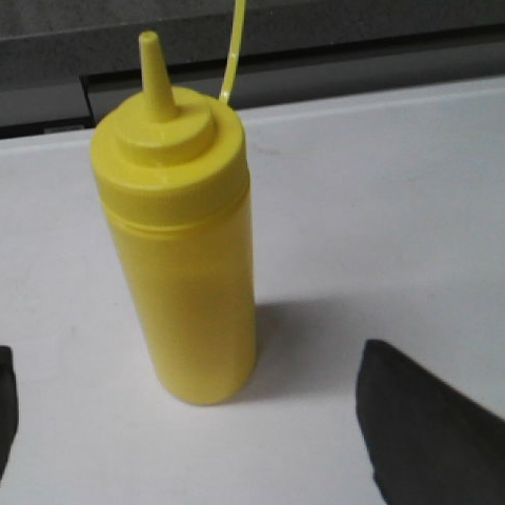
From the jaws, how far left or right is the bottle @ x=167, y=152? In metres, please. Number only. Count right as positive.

-0.01

